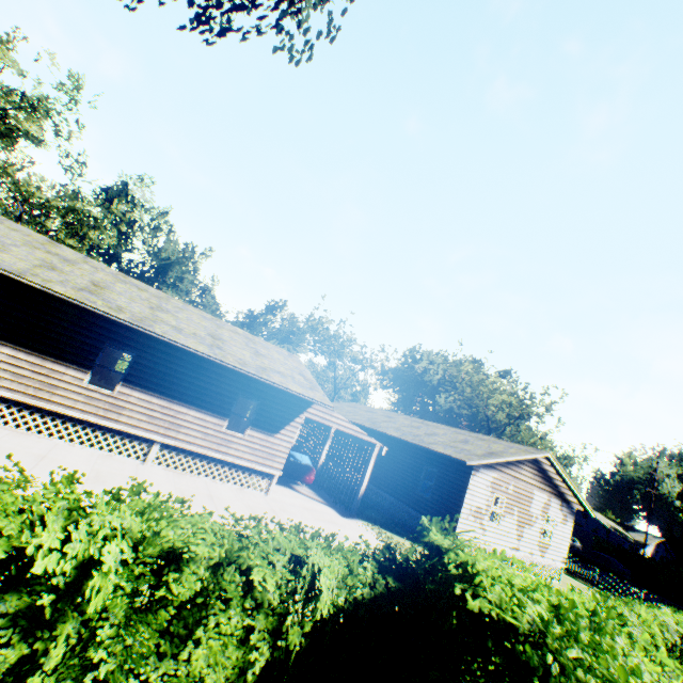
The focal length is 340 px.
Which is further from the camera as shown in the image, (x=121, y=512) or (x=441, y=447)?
(x=441, y=447)

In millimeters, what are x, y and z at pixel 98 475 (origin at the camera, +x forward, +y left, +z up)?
(10039, 7137, -3937)

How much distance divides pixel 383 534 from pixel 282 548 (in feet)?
44.2

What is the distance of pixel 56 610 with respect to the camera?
10.3 ft

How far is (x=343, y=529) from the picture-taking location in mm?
14117

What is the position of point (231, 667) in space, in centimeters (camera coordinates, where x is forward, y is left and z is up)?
(371, 120, -355)

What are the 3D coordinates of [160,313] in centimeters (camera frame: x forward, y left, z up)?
(1390, 736, 115)

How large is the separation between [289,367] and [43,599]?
1422 centimetres

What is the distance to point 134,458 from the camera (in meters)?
12.4

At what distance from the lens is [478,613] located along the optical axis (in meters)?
4.16

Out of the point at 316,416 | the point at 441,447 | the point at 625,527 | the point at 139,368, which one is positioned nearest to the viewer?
the point at 139,368

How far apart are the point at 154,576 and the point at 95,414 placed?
10505 mm

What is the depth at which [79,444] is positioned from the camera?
38.1 ft

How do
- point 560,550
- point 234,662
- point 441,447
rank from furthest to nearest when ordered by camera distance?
point 560,550 > point 441,447 > point 234,662

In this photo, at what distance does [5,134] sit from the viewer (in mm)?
23125

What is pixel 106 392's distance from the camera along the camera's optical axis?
11914mm

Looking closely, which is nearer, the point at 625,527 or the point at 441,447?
the point at 441,447

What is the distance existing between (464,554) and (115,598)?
396cm

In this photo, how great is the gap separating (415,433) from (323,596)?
18488mm

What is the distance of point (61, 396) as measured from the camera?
37.2 feet

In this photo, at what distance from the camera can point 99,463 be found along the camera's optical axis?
35.9ft

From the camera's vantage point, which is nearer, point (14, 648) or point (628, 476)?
point (14, 648)

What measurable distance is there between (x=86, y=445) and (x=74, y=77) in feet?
78.1
